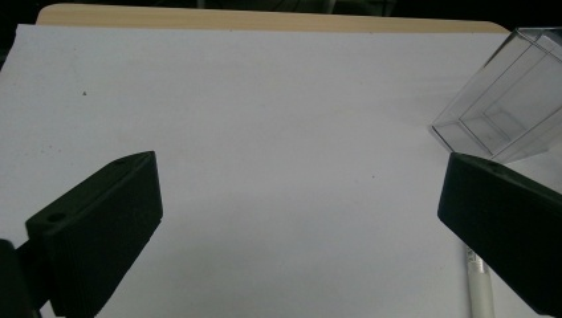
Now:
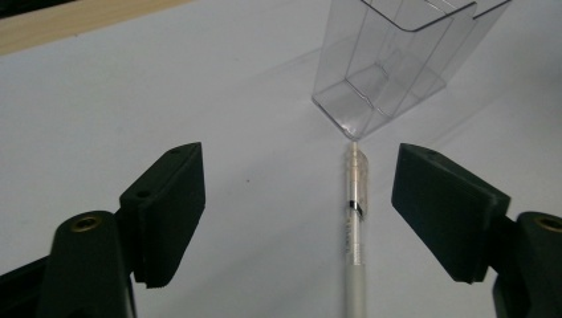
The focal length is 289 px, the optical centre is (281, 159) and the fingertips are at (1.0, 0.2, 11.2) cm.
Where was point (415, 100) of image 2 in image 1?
[523, 154]
